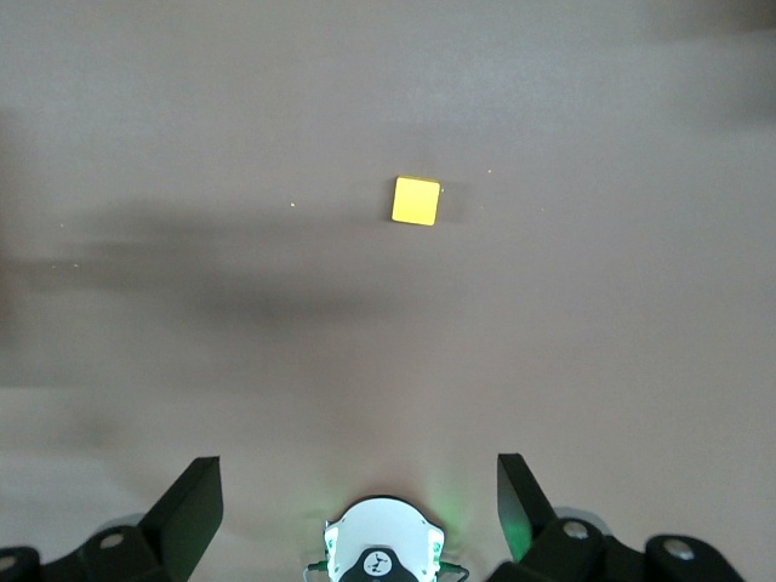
Counting only the direction the gripper points, the block is ahead of the jaw tips by 394 mm.
The TCP, moving up or down in the tool frame to center on the block, needs to go 123 mm up.
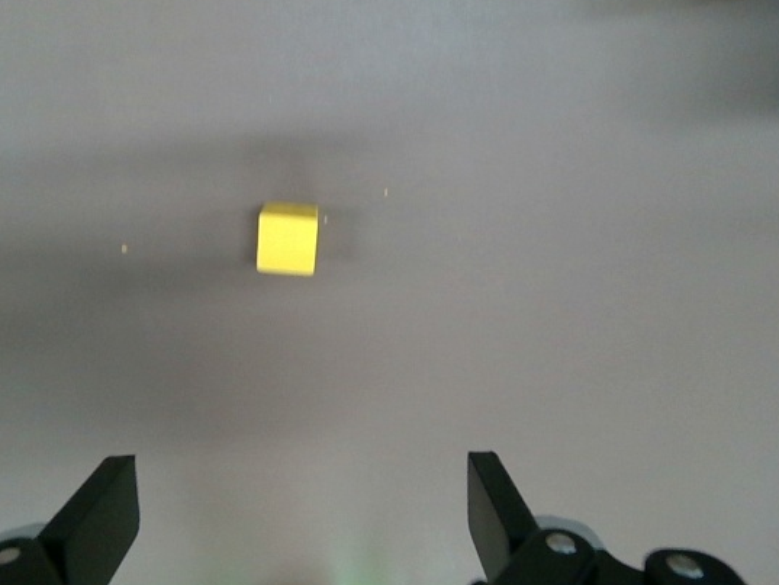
Counting only the direction the gripper points, the block is ahead of the jaw tips by 320 mm.
The TCP, moving up or down in the tool frame to center on the block, needs to go 30 mm up.
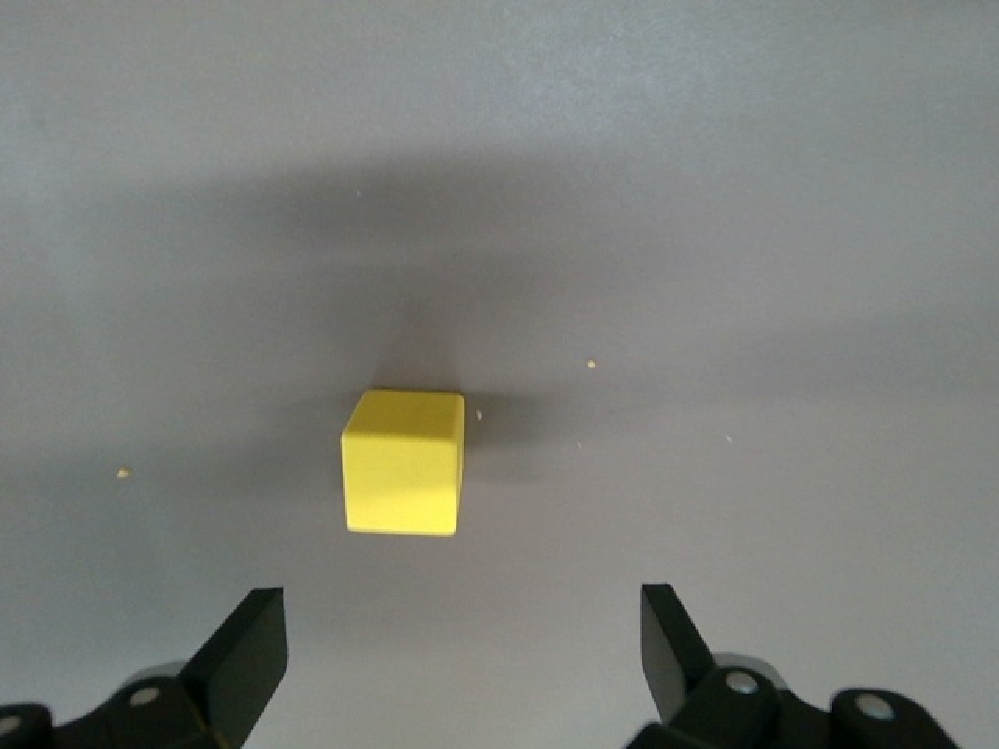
Counting only the direction the gripper points, the block is ahead of the jaw tips by 96 mm.
The TCP, moving up or down in the tool frame to center on the block, needs to go 24 mm up.
